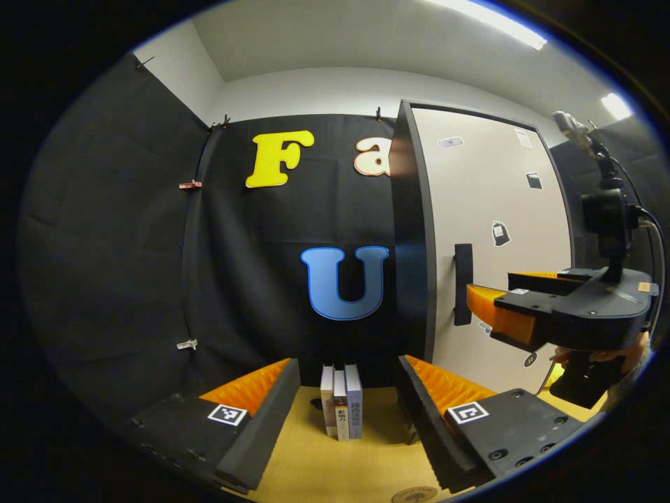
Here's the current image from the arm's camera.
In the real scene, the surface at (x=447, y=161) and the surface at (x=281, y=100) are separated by one thousand seventy-four millimetres, point to point.
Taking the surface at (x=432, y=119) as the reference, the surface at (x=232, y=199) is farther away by four hundred sixty-nine millimetres.
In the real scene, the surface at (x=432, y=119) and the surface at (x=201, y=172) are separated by nine hundred forty-six millimetres, point to point.
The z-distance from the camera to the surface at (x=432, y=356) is three hundred thirty millimetres.
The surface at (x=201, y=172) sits eight hundred thirty-three millimetres from the camera.
